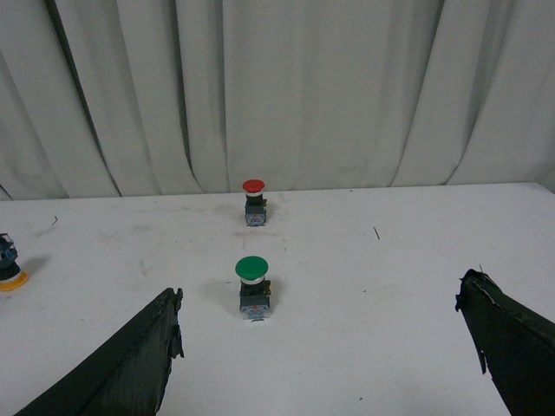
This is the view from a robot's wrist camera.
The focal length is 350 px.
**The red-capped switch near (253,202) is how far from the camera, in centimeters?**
About 58.8 cm

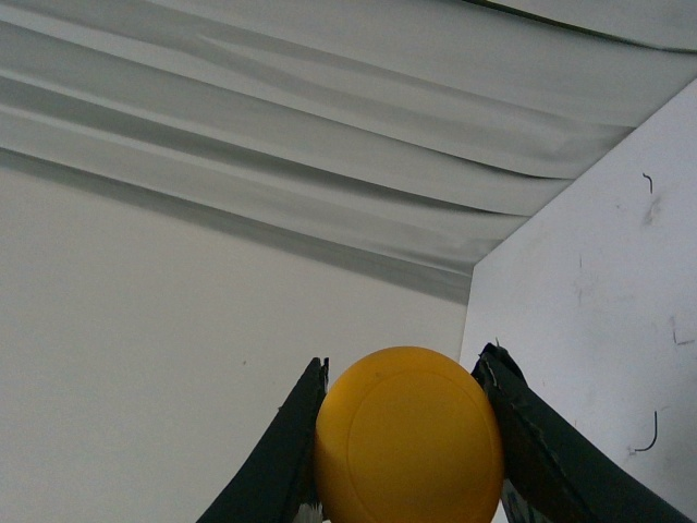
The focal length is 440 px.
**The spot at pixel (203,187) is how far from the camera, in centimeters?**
About 80.6 cm

